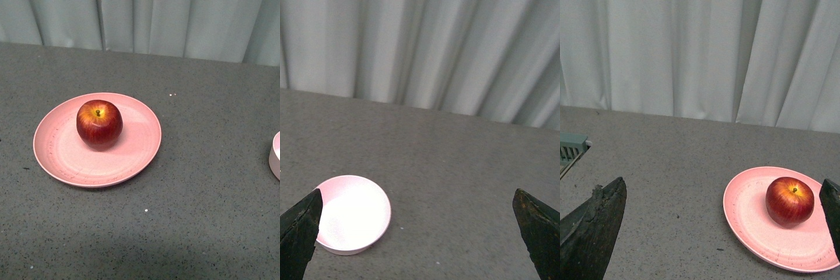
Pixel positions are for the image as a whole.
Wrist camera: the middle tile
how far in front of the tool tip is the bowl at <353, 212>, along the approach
Roughly 19.6 centimeters.
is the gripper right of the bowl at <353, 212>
Yes
